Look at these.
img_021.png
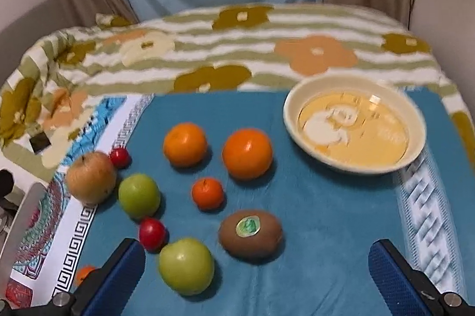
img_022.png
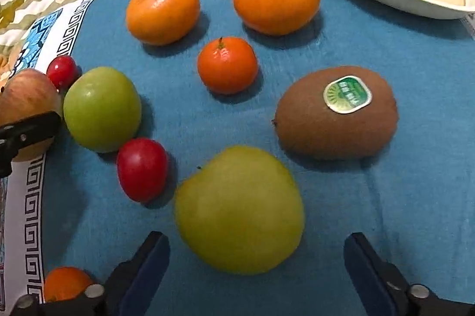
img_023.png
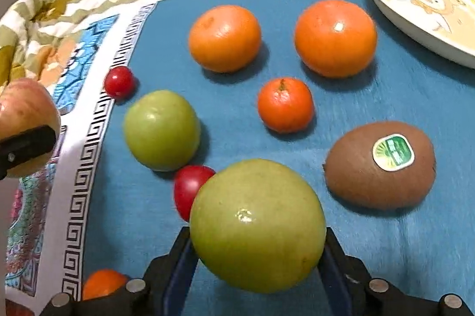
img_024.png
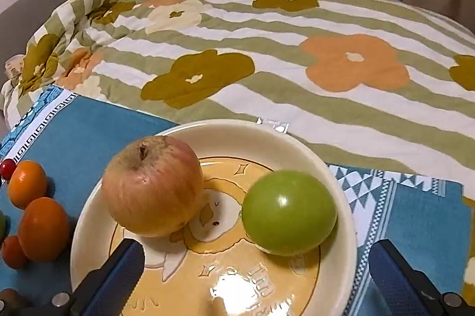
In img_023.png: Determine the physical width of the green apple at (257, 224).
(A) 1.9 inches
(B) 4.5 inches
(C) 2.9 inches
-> A
